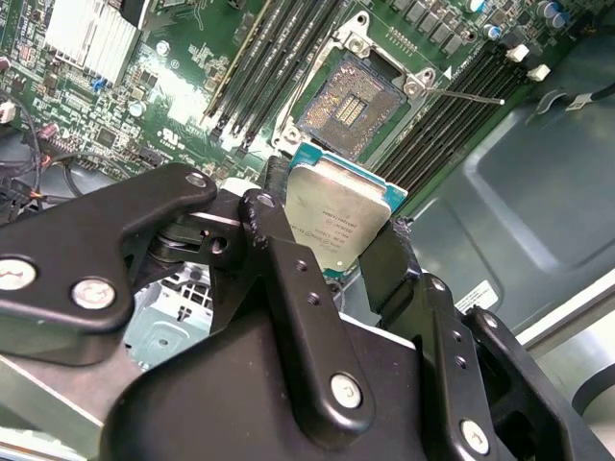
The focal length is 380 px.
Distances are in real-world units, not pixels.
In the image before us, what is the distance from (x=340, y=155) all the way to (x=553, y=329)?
0.553 feet

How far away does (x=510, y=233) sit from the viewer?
212mm

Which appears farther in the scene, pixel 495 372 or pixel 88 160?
pixel 88 160

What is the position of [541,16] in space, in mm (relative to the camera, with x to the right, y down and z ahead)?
(142, -128, 227)

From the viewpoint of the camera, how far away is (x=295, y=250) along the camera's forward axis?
0.09 meters

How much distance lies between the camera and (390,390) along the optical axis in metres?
0.07

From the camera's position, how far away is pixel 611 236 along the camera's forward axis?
0.545 ft

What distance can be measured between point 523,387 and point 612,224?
0.390 ft

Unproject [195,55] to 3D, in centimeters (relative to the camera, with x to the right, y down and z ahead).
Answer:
(-7.0, -11.0, 24.0)

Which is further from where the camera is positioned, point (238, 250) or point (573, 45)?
point (573, 45)

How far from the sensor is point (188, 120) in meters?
0.26

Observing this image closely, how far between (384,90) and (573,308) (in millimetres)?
166

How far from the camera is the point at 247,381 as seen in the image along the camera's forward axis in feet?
0.21

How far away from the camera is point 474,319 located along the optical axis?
111 mm

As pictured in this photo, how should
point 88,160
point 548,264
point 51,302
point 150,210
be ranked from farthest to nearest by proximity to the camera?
point 88,160 → point 548,264 → point 150,210 → point 51,302

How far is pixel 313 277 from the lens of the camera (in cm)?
8.4

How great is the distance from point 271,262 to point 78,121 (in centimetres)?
24.8

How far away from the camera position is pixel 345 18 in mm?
228

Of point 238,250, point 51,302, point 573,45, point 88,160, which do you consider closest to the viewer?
point 51,302

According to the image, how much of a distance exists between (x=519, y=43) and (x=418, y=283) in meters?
0.19

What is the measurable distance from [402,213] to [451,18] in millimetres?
137

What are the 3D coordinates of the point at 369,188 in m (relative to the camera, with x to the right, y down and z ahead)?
(0.024, -0.015, 0.145)
